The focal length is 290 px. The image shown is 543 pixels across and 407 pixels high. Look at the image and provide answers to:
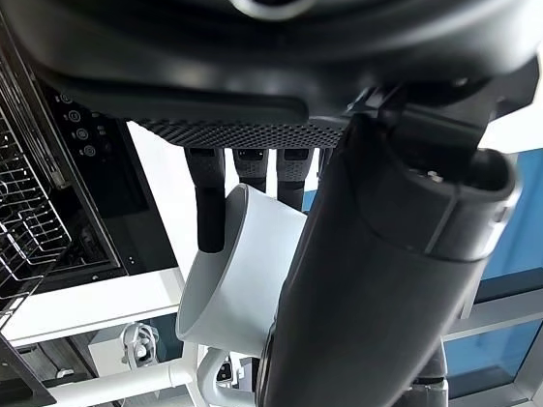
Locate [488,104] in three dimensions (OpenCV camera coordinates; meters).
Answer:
(0.043, -0.019, 0.058)

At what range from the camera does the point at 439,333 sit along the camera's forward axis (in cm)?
7.7

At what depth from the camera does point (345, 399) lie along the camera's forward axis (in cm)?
9.2

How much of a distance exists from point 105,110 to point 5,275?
62.8 cm

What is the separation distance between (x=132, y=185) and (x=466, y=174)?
20.13 inches

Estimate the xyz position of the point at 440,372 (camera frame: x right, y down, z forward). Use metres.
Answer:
(0.084, 0.083, 0.143)

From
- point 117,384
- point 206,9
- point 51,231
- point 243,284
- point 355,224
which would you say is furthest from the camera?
point 117,384

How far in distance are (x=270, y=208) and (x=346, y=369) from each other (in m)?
0.084

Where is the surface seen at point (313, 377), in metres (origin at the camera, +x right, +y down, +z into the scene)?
(0.013, 0.054, 0.091)

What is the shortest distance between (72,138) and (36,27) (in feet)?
1.593

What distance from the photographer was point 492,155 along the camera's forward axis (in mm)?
65

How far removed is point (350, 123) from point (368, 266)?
34mm

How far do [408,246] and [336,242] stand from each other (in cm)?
1.7

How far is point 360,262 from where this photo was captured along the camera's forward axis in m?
0.071

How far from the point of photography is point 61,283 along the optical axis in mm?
561

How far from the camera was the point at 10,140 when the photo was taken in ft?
1.551

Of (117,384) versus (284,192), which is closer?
(284,192)

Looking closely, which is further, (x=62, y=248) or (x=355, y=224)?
(x=62, y=248)

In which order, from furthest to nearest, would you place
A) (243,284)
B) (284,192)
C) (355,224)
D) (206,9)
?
1. (284,192)
2. (243,284)
3. (355,224)
4. (206,9)

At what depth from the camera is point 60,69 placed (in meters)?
0.055

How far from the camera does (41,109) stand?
16.99 inches

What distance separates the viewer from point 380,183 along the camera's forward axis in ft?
0.205

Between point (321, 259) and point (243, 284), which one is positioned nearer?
point (321, 259)
